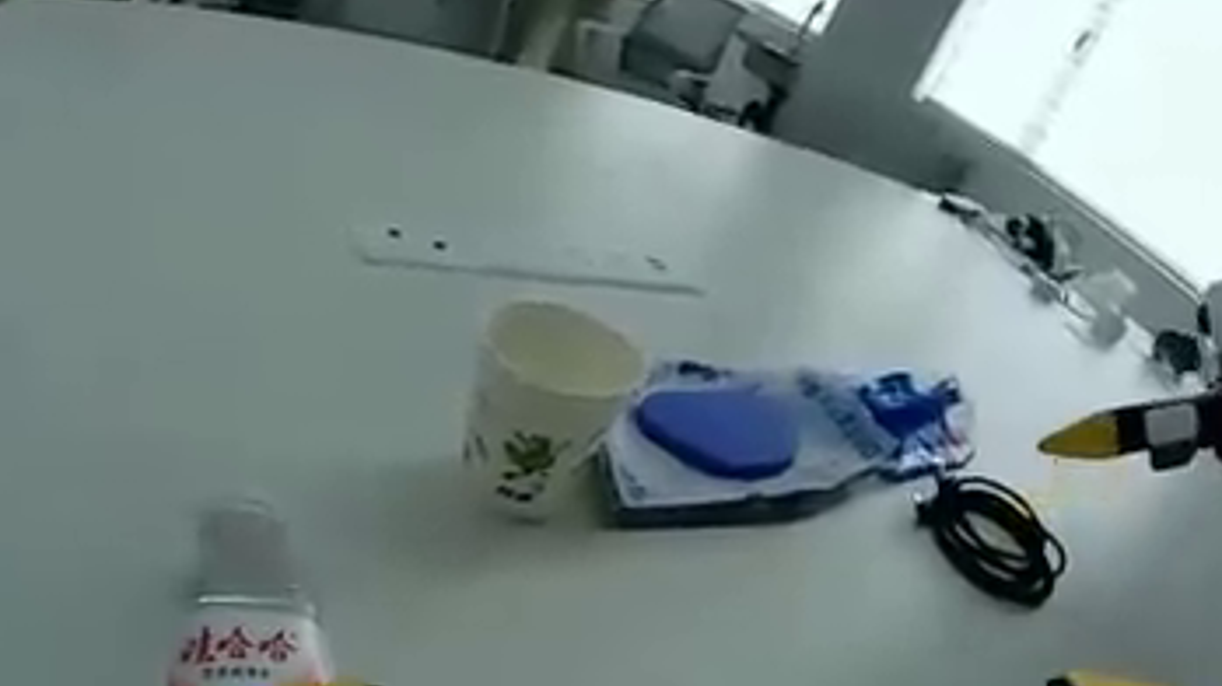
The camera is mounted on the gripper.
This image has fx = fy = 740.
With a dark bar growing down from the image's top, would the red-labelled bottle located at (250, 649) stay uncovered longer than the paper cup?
yes
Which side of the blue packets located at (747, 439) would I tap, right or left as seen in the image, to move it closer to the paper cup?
right
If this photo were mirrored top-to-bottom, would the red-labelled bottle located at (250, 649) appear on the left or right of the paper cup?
left
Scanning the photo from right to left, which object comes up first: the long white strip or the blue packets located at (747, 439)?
the blue packets
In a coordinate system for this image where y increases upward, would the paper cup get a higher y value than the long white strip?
no
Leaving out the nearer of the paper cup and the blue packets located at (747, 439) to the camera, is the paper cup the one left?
no
